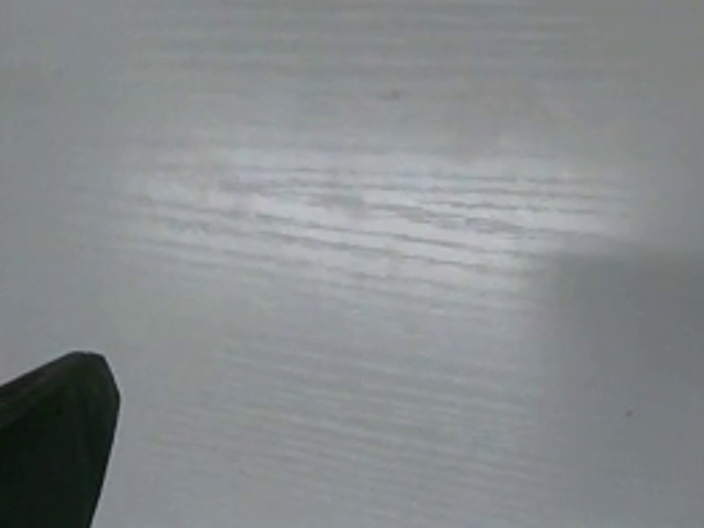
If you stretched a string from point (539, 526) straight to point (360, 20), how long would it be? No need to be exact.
It comes to 14 centimetres.

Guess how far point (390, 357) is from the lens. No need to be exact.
I'd estimate 28 centimetres.

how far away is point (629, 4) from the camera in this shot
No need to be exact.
It's roughly 25 centimetres from the lens.

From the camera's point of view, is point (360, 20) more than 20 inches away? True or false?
False.

